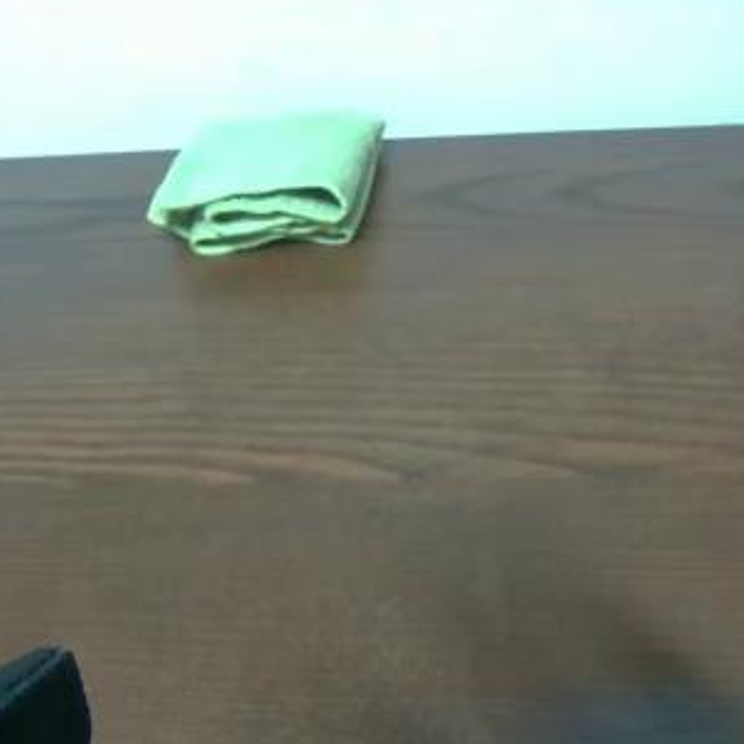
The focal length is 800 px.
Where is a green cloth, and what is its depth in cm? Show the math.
Location: (266, 185)
Endpoints: (158, 192), (371, 175)
Span in the image = sqrt((371 - 158)^2 + (192 - 175)^2) = 214 px
Physical span: about 12.6 cm
Distance = focal length * physical span / span in the image = 800 * 12.6 / 214 = 47.1 cm
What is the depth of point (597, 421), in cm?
34.7
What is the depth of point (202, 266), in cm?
47.1
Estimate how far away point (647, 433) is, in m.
0.340
